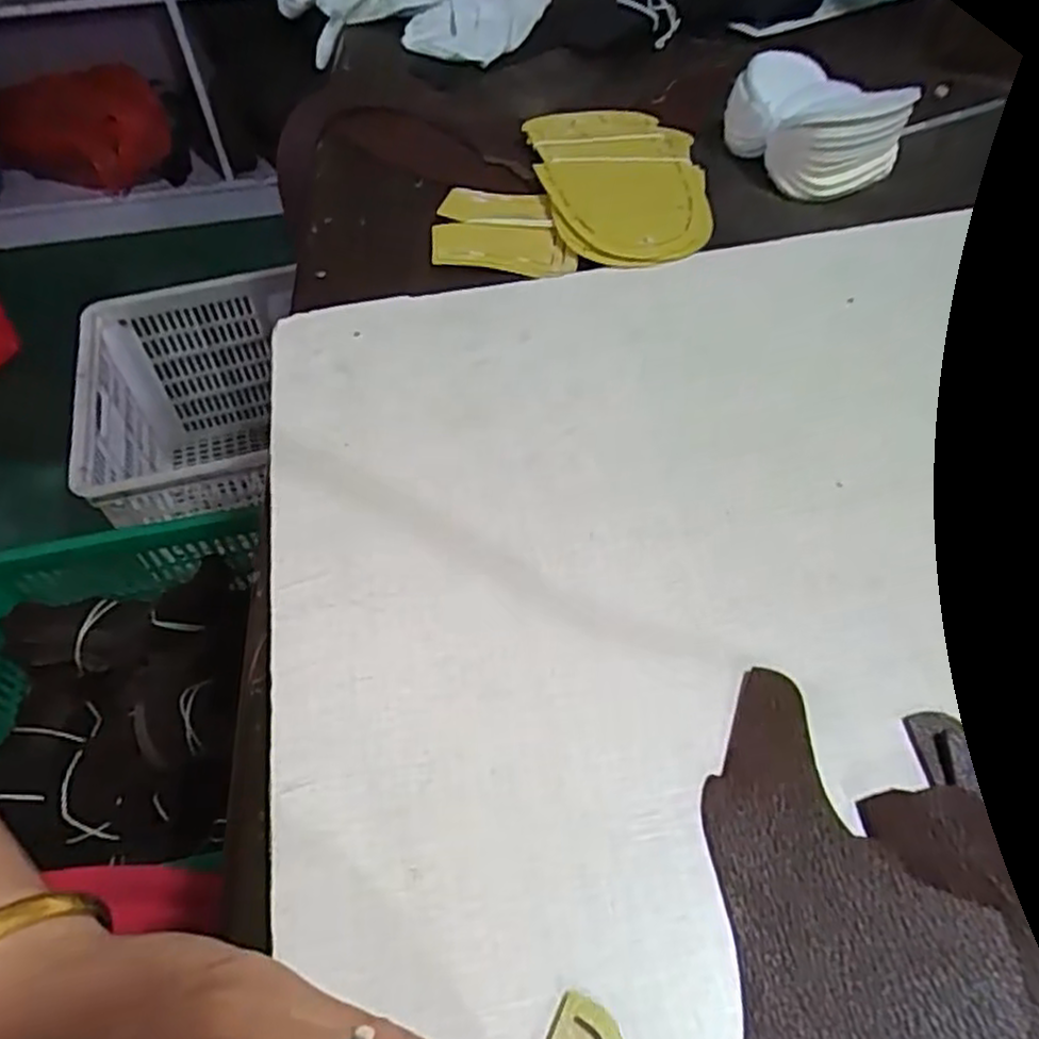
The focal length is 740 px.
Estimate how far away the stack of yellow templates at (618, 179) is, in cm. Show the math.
Opposite edges: (536, 175), (705, 175)
Physical span ≈ 10.7 cm
Apparent span = 705 − 536 = 169 px
Depth = focal length × physical span ÷ apparent span = 740 × 10.7 ÷ 169 = 46.9 cm
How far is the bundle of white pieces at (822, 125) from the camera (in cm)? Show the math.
Opposite edges: (725, 106), (897, 155)
Physical span ≈ 11.6 cm
Apparent span = √((897 − 725)² + (155 − 106)²) = 179 px
Depth = focal length × physical span ÷ apparent span = 740 × 11.6 ÷ 179 = 48.0 cm
